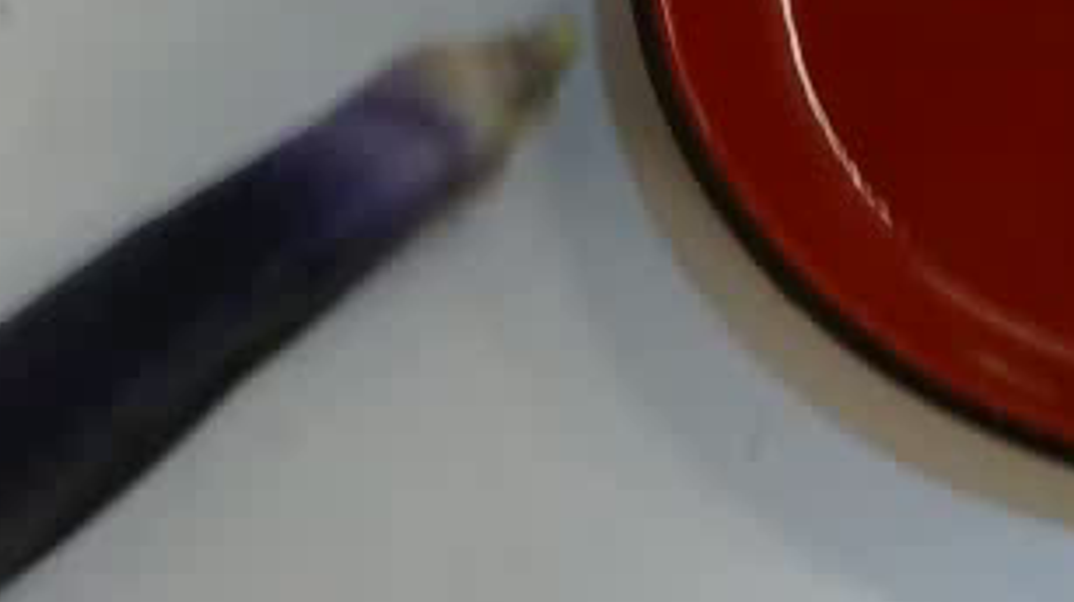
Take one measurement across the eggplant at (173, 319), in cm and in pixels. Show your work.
Actual span ≈ 3.8 cm
Edges: (115, 247), (227, 386)
Apparent span = √((227 − 115)² + (386 − 247)²) = 179 px
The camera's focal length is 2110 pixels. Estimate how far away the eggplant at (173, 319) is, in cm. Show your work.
Depth = focal length × actual span ÷ apparent span = 2110 × 3.8 ÷ 179 = 44.8 cm
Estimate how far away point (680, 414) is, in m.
0.44
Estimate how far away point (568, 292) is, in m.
0.45
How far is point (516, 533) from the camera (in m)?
0.44
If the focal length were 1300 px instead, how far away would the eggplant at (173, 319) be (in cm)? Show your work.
Depth = focal length × actual span ÷ apparent span = 1300 × 3.8 ÷ 179 = 27.6 cm
